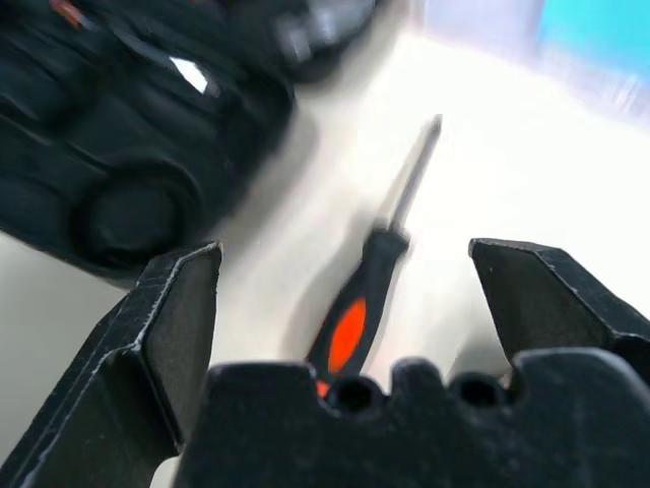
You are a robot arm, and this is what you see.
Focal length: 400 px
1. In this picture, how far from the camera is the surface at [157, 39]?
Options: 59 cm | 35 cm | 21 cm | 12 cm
21 cm
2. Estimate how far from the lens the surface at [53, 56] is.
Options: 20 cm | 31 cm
20 cm
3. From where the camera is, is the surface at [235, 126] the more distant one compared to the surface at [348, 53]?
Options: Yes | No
No
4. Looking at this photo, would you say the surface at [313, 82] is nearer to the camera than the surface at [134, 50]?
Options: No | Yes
No
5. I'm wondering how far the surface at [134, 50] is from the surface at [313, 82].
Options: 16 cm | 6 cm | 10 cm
10 cm
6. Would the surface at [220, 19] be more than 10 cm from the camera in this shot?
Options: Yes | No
Yes
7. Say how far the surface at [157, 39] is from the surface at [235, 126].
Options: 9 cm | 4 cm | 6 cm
6 cm
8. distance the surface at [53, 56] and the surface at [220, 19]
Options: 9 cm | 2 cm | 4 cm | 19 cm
9 cm
